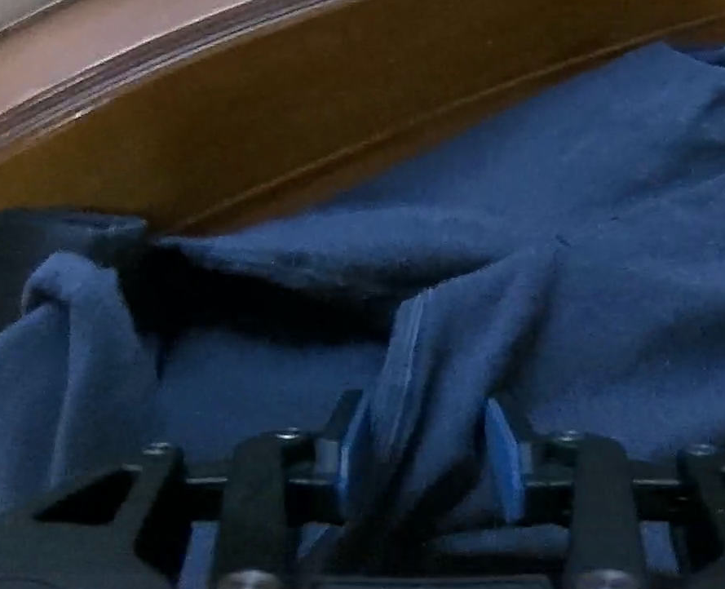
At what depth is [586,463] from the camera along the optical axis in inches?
3.49

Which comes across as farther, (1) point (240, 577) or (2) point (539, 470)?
(2) point (539, 470)

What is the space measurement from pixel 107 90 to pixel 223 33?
0.049 meters

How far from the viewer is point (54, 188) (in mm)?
214

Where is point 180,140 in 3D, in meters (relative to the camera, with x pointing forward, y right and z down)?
(0.229, -0.073, -0.060)

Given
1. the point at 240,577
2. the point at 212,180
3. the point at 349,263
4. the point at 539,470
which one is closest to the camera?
the point at 240,577

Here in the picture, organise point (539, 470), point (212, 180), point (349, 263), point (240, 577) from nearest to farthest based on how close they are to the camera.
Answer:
point (240, 577), point (539, 470), point (349, 263), point (212, 180)

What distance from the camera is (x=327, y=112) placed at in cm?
25.3

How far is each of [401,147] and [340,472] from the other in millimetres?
194

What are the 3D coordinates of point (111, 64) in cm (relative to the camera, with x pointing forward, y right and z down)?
(20.1, -9.6, -8.3)

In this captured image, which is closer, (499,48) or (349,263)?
(349,263)

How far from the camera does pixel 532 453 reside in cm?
10.1

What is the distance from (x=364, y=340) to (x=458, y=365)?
5.0cm

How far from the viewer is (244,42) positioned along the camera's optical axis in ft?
0.697

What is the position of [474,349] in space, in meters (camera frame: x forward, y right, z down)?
(0.152, 0.028, 0.014)

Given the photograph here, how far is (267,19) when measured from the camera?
213 mm

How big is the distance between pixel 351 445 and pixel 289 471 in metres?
0.015

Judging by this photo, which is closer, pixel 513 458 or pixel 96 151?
pixel 513 458

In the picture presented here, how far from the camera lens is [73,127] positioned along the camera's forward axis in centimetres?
20.3

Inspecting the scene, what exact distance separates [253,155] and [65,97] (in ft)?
0.276

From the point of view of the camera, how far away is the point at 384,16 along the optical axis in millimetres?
231

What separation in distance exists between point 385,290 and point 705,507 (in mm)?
123

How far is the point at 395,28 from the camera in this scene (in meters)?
0.238
